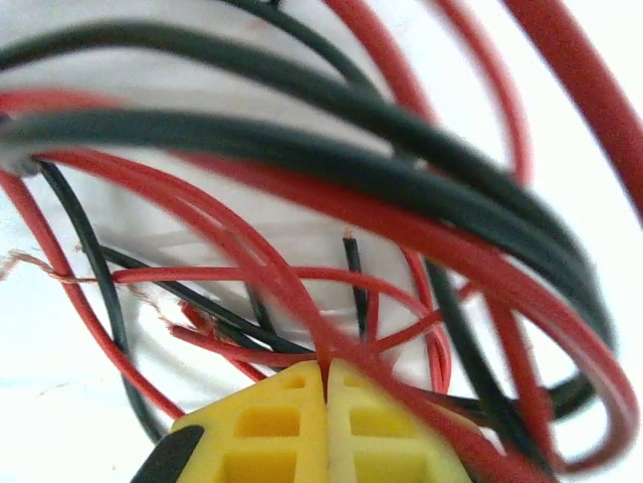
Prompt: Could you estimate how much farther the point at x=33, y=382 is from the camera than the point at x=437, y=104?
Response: 2.2 cm.

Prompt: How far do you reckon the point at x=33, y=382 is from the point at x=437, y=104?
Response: 13.5 cm.

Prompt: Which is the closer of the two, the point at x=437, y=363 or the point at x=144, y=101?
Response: The point at x=144, y=101.

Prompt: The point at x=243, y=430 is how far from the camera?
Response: 6.9 cm.

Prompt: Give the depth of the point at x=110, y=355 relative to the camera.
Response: 10.7 cm.

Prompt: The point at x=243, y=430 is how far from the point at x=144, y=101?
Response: 7.2 cm.

